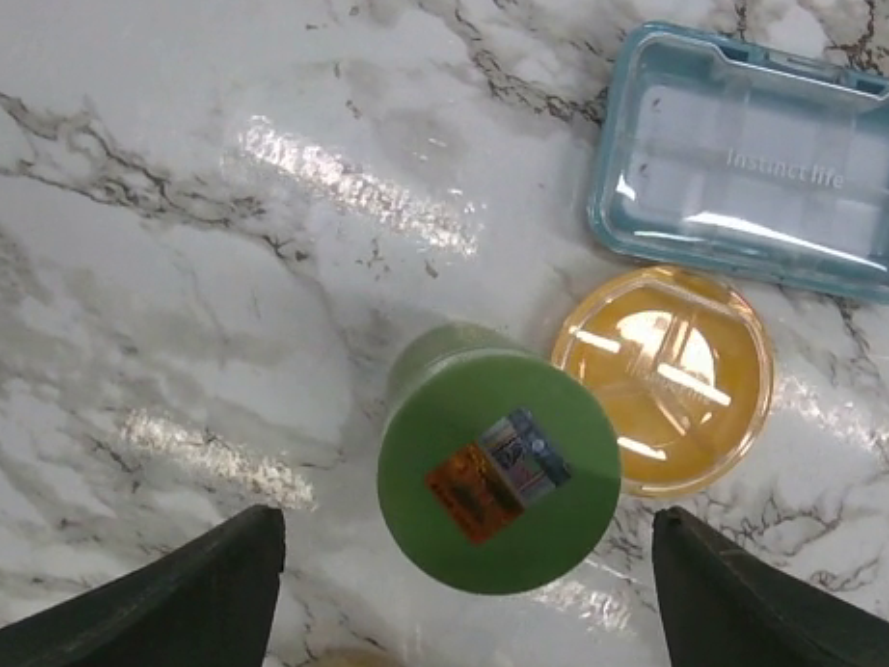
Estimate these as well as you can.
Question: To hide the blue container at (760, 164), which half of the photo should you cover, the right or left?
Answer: right

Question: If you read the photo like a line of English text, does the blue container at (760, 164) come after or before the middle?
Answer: after

